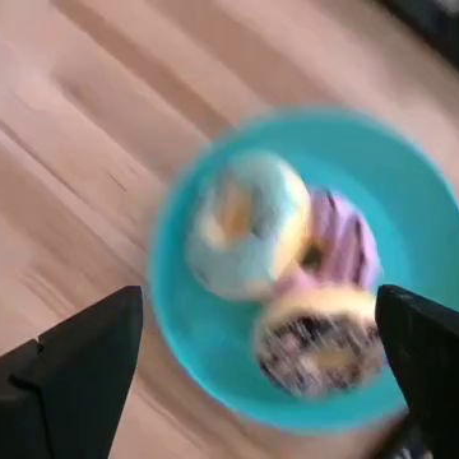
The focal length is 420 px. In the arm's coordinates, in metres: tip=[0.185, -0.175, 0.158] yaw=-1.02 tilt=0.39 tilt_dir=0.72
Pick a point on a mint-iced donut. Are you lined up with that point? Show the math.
Mint-iced donut: pixel (246, 241)
Spot straight below the gripper: (261, 272)
Offset right in the picture ≈ -0.008 m
Offset up in the picture ≈ 0.016 m
Picture right, in the arm's axes = (cos(yaw), sin(yaw)) = (cos(-1.02), sin(-1.02)) = (0.523, -0.852)
Picture up, in the arm's axes = (-sin(yaw), cos(yaw)) = (0.852, 0.523)
Move = offset right × picture right + offset up × picture up = -0.008 × (0.523, -0.852) + 0.016 × (0.852, 0.523) = (0.009, 0.015) m
Goal = tip + move = (0.185, -0.175) + (0.009, 0.015) = (0.194, -0.160) m
Distance to move = √(0.009² + 0.015²) = 0.017 m
Lined up (within 0.02 m)? 0.017 < 0.02, so yes
